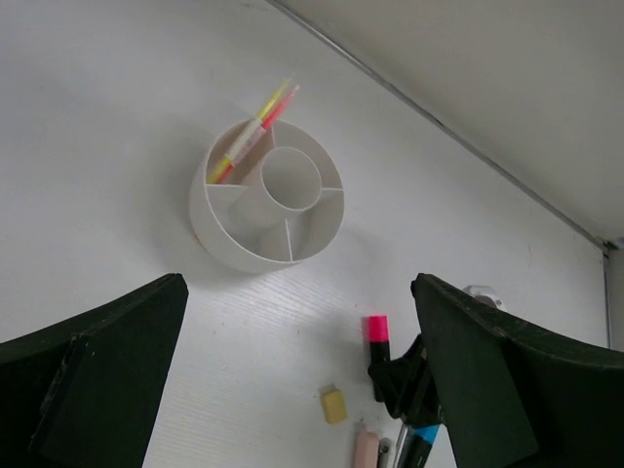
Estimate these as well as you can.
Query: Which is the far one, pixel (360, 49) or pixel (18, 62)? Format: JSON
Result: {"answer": "pixel (360, 49)"}
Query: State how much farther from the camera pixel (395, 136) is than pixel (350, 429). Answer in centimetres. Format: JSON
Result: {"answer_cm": 16}
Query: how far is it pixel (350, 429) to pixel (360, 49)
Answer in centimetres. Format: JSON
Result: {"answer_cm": 55}
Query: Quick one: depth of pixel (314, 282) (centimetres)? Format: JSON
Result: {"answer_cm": 47}
